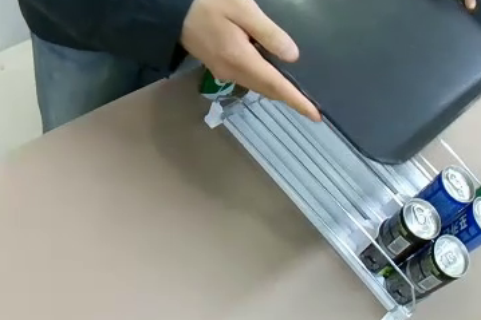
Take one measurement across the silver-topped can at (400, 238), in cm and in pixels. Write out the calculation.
Physical span ≈ 4.9 cm
Edges: (386, 221), (413, 253)
Apparent span = √((413 - 386)² + (253 - 221)²) = 42 px
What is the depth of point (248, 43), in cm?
41.7
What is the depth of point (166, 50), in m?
0.442
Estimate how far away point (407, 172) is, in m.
0.712
